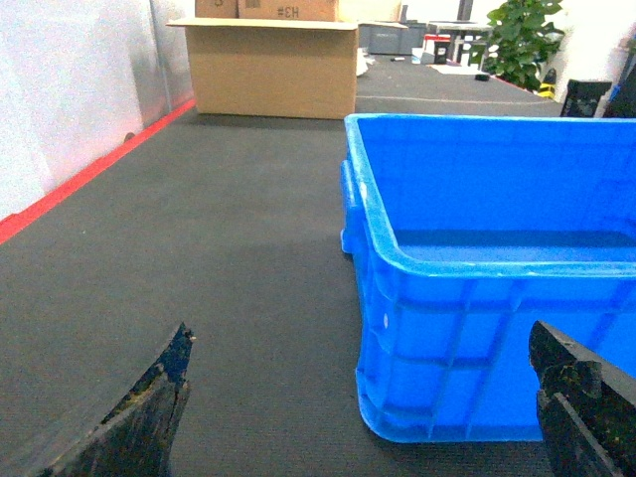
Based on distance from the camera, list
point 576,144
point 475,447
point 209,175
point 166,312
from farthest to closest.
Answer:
1. point 209,175
2. point 576,144
3. point 166,312
4. point 475,447

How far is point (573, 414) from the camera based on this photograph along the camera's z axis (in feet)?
0.278

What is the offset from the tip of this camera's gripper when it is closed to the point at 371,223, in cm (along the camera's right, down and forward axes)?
(2.0, -3.9, 16.4)

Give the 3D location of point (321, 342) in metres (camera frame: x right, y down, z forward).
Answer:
(-0.006, 0.095, 0.403)

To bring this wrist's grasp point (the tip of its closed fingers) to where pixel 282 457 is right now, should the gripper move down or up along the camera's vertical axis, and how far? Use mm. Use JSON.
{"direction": "down", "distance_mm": 136}

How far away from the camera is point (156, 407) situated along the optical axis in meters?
0.082

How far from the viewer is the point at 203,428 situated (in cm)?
32.0

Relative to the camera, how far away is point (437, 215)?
55.9 centimetres

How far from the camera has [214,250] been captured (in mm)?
548

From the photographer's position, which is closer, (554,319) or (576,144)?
(554,319)

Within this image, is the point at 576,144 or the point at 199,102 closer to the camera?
the point at 576,144

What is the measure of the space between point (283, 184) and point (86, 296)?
0.395 meters

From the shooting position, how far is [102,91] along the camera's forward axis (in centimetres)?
87.6

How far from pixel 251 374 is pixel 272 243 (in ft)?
0.762

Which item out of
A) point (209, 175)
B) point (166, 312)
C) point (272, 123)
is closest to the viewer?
point (166, 312)

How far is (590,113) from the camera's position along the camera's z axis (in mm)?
1077

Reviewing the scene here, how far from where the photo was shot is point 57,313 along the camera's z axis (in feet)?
1.419

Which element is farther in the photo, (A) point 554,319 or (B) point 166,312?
(B) point 166,312

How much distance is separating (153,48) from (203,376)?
1051mm

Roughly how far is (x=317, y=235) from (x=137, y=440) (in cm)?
51.7

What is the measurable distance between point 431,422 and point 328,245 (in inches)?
12.07

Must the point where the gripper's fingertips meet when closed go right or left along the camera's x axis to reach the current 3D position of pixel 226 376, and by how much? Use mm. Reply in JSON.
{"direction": "left", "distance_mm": 100}

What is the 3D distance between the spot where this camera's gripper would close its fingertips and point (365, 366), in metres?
0.242

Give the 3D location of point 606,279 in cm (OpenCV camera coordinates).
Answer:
(15.9, 1.8, 22.9)

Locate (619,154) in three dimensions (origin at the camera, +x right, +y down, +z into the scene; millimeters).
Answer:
(378, -121, 520)

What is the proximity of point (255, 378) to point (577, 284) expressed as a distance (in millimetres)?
265

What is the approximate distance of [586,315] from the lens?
24.5 cm
